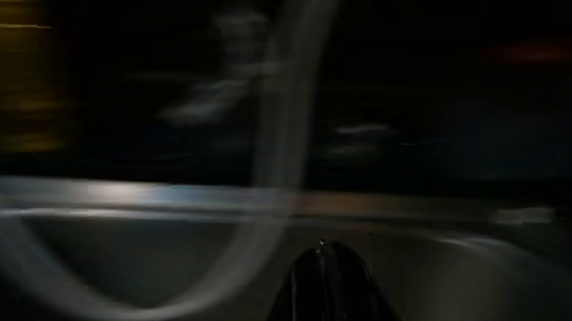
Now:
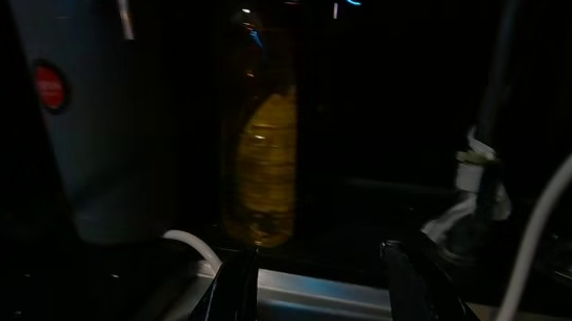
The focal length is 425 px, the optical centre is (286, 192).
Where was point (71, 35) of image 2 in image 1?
out of view
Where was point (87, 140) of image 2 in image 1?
out of view
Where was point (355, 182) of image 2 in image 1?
[133, 77]
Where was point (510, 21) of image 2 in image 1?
out of view
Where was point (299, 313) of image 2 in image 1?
[67, 218]
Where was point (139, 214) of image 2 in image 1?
out of view
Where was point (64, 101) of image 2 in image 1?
out of view
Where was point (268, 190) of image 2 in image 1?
[18, 84]
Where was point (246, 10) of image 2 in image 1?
out of view
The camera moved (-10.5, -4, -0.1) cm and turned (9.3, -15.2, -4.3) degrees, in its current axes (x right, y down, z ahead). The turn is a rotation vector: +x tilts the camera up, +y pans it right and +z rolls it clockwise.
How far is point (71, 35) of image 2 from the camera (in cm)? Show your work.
In image 1: out of view, so can't triangulate
Depth: about 35.6 cm
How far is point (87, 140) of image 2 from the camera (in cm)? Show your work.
In image 1: out of view, so can't triangulate
Depth: about 39.0 cm
